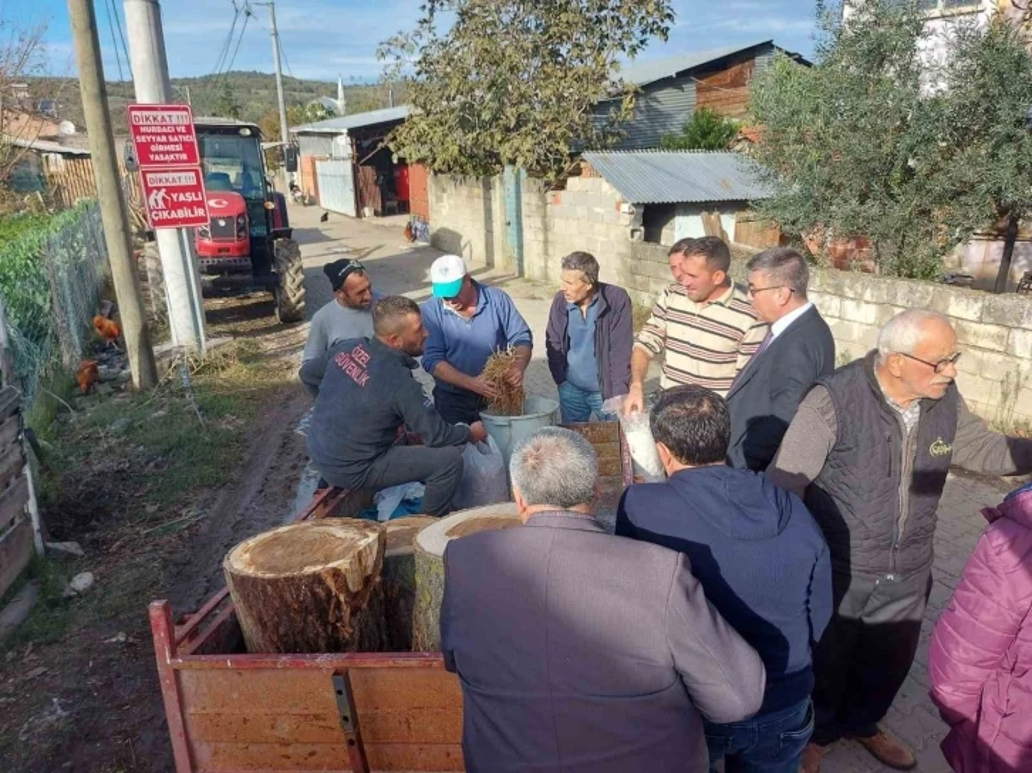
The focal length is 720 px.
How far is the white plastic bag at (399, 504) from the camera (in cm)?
425.8
